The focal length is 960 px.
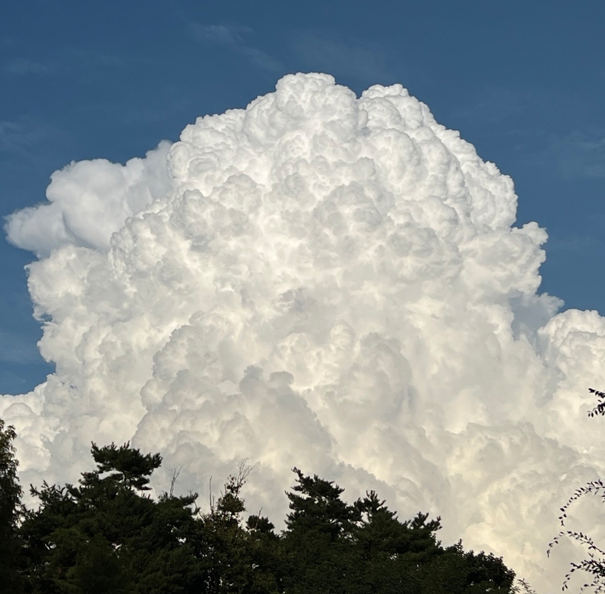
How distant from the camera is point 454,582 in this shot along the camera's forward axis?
2928 inches

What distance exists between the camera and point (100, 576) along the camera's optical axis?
5112 centimetres

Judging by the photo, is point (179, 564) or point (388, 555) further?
point (388, 555)

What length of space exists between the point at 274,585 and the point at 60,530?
50.2ft

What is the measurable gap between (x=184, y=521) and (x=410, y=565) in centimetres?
1990

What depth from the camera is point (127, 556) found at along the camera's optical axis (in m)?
60.2

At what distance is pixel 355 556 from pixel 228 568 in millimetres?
14721

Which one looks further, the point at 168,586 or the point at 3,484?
the point at 168,586

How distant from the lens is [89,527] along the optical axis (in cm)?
6569

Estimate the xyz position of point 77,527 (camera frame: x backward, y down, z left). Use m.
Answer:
(-65.69, 15.79, 15.42)

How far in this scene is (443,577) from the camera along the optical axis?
238 ft

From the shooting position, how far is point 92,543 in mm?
57312

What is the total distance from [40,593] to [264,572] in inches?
616

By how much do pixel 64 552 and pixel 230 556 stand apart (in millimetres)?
11145

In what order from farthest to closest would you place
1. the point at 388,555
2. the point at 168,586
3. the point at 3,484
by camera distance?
the point at 388,555 → the point at 168,586 → the point at 3,484

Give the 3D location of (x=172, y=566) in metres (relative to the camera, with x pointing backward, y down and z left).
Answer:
(-60.94, 17.15, 8.28)

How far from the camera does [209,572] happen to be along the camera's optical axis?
6619 centimetres

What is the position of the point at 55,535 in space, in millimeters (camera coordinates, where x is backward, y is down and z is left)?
(-65125, 16192, 16808)

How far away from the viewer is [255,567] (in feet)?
224

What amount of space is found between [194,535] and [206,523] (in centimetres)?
121

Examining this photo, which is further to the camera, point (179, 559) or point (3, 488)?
point (179, 559)

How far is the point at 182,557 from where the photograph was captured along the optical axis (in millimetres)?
61625

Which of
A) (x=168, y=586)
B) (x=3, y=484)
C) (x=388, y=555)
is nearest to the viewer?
(x=3, y=484)
